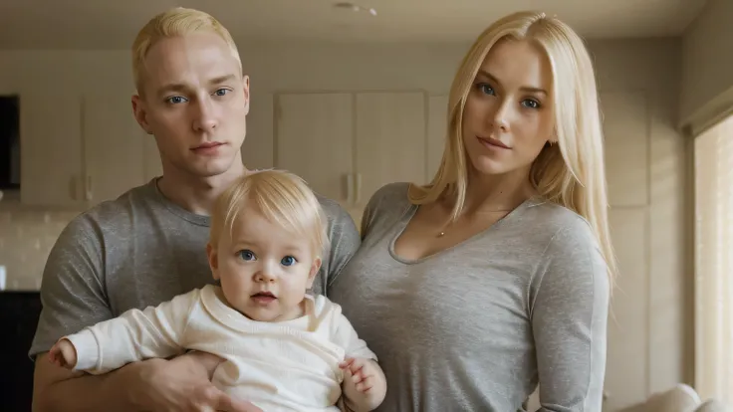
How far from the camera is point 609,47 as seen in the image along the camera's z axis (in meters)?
4.34

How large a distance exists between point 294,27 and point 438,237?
2.90 metres

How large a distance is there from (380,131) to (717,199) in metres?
1.83

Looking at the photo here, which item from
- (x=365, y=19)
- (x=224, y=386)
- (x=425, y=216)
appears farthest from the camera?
(x=365, y=19)

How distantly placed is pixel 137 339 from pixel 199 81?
47 cm

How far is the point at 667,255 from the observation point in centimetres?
425

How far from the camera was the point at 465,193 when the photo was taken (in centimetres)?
146

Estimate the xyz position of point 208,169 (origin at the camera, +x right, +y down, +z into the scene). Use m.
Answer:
(-0.28, -0.07, 1.36)

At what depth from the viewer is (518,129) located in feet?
4.38

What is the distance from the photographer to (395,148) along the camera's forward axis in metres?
4.38

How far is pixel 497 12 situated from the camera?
3.83 meters

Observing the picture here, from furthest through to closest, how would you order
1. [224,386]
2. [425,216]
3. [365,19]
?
[365,19] > [425,216] > [224,386]

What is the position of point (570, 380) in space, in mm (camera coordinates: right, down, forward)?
(343, 295, 1280)

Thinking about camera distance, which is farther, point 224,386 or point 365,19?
point 365,19

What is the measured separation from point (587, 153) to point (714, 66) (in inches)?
101

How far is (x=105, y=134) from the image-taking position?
14.7 feet

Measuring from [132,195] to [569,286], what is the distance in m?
0.83

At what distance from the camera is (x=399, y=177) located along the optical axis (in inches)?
172

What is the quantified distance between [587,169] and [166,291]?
0.79 meters

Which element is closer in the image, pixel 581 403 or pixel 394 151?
pixel 581 403

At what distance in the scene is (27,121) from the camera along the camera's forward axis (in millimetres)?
4508

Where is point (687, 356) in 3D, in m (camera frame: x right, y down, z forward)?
(1.78, 0.84, 4.21)

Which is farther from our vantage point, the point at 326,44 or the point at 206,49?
the point at 326,44
